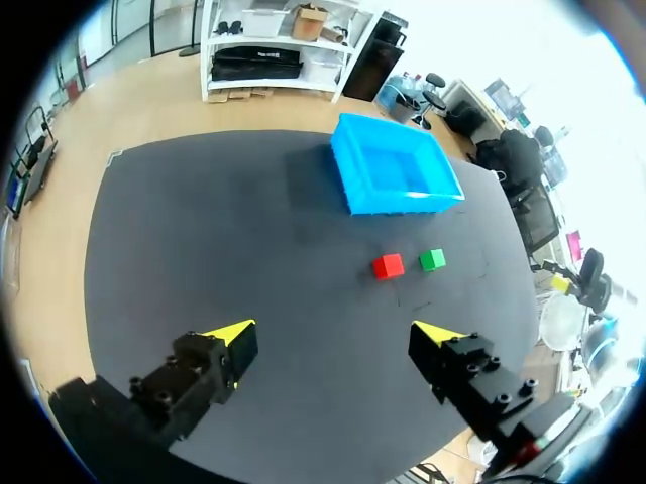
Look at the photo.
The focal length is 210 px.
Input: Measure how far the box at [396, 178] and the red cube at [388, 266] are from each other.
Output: around 0.194 metres
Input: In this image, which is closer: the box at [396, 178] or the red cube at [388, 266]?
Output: the red cube
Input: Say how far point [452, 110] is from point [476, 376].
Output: around 3.072 metres
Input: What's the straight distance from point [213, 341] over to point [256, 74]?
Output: around 1.783 metres
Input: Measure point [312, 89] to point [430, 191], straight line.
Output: around 1.750 metres
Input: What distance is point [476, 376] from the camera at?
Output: around 0.046 metres
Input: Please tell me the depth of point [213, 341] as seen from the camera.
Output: around 0.071 metres
